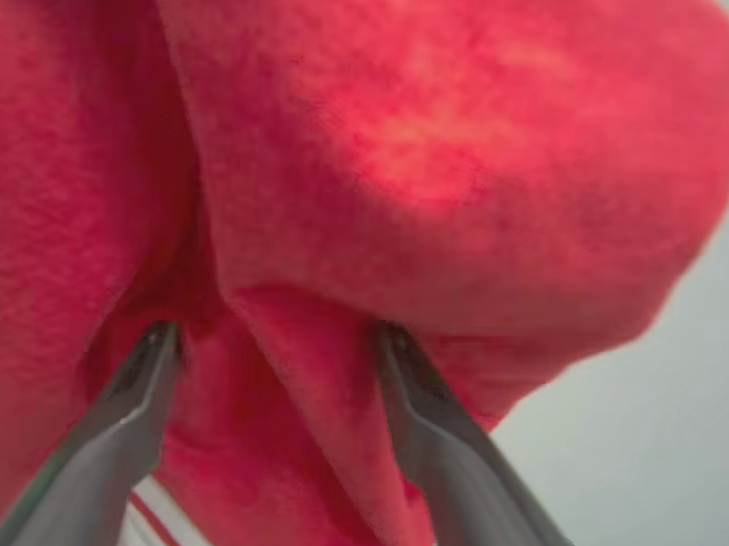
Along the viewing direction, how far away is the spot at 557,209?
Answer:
I'd estimate 87 mm.
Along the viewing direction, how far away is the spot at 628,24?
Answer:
I'd estimate 88 mm.
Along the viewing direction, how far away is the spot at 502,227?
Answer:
I'd estimate 84 mm.
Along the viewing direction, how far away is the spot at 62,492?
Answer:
I'd estimate 60 mm.
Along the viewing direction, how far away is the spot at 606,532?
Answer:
I'd estimate 642 mm.
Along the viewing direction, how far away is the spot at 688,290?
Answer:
I'd estimate 545 mm.
